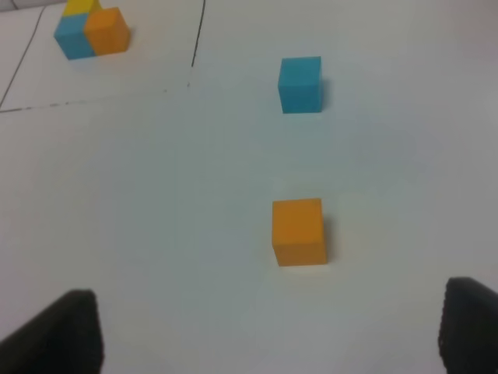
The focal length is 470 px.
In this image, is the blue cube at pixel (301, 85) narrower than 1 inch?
no
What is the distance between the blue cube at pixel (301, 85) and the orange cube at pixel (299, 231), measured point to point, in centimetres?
16.3
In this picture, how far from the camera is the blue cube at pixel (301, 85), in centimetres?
45.5
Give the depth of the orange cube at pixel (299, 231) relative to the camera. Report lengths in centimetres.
36.2
